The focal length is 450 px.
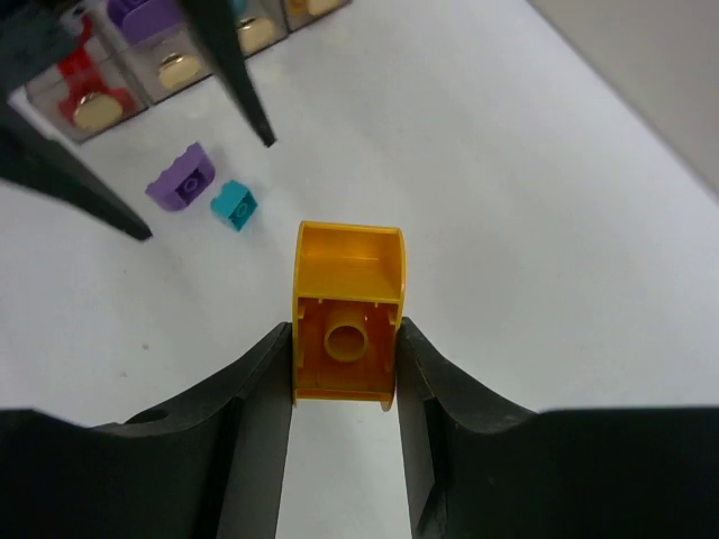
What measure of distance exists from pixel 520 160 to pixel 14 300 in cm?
46.5

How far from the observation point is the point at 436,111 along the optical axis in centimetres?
42.6

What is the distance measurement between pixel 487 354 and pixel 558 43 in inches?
12.97

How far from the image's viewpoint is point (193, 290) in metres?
0.38

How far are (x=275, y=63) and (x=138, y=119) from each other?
0.482 ft

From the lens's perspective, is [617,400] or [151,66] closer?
[617,400]

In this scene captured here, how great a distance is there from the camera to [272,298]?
373 millimetres

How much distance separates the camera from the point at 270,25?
1.372 feet

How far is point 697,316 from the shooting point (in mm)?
358

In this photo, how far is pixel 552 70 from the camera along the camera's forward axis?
17.22 inches

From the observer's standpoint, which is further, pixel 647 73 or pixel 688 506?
pixel 647 73

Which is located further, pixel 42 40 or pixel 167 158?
pixel 167 158

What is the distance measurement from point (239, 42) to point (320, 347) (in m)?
0.12

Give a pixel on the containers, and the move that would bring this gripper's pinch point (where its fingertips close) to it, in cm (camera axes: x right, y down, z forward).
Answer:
[125,79], offset (-20.7, -19.3, 24.6)

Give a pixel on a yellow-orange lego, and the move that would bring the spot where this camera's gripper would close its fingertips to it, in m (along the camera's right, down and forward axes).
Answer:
[346,314], offset (0.001, -0.007, -0.015)

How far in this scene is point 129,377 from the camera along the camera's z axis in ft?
1.17

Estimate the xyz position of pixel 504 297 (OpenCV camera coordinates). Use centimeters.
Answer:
(11.9, 2.0, 36.8)

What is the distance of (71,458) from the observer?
3.8 cm

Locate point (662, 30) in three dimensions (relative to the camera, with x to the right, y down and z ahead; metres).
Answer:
(0.245, -0.198, 0.358)
